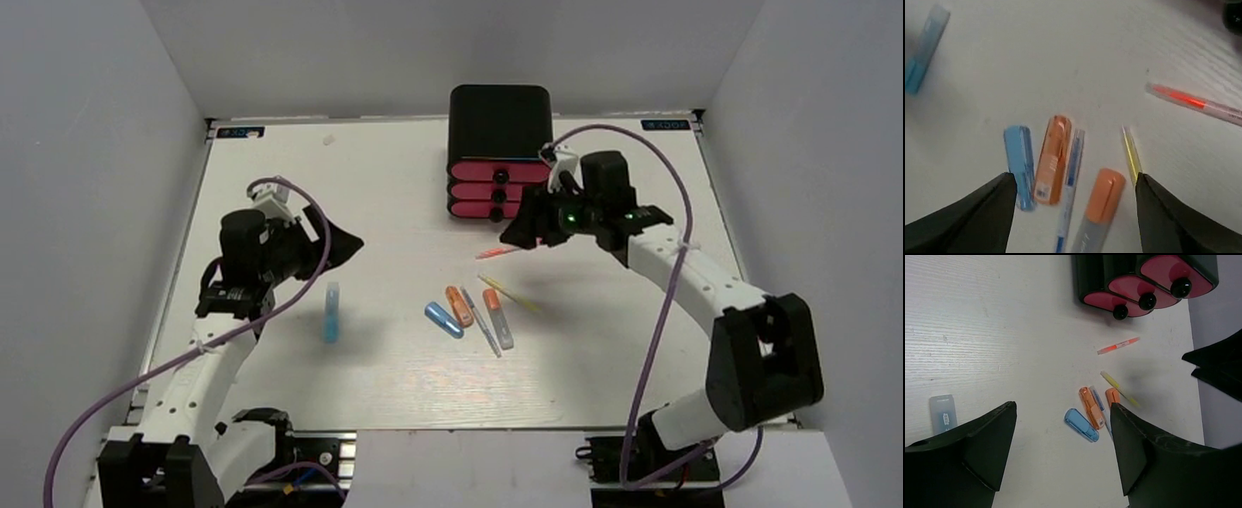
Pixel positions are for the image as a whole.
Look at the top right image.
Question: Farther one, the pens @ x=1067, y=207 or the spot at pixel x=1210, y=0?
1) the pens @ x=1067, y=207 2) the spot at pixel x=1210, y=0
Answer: 1) the pens @ x=1067, y=207

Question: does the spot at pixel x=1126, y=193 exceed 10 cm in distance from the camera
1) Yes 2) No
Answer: 1) Yes

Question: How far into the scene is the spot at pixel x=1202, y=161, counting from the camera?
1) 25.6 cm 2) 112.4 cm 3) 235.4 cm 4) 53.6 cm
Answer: 1) 25.6 cm

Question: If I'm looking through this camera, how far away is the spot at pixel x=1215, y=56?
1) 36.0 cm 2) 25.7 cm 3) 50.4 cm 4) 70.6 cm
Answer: 2) 25.7 cm

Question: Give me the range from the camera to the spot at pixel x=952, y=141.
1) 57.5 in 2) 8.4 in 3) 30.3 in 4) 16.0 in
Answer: 4) 16.0 in

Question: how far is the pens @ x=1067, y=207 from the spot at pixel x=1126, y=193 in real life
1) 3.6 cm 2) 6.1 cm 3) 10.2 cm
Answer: 2) 6.1 cm

